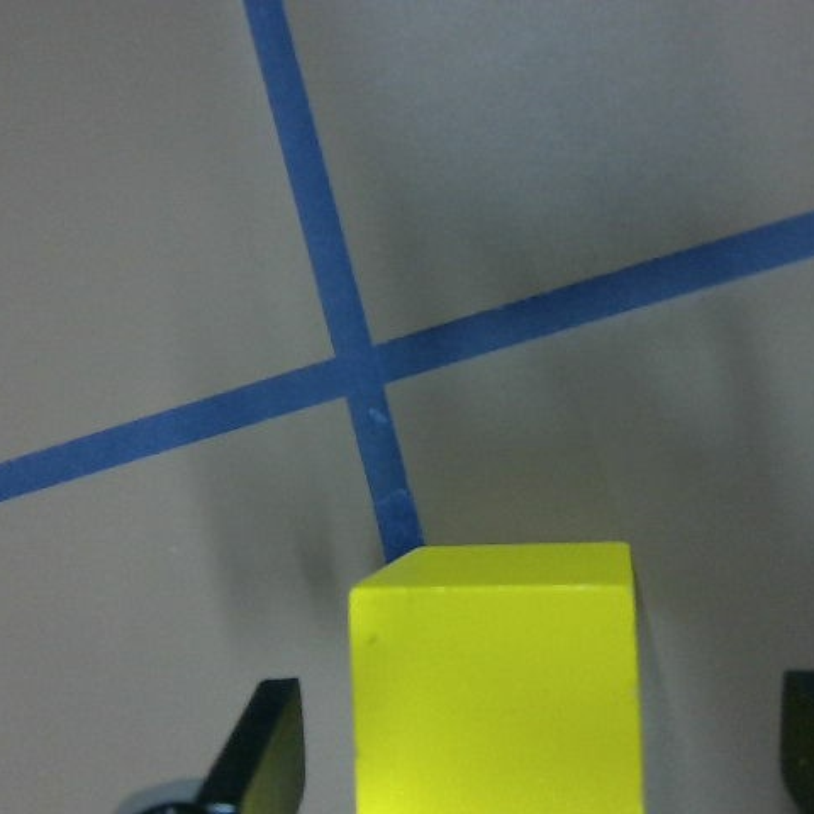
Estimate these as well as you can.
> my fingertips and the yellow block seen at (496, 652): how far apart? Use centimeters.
3.2cm
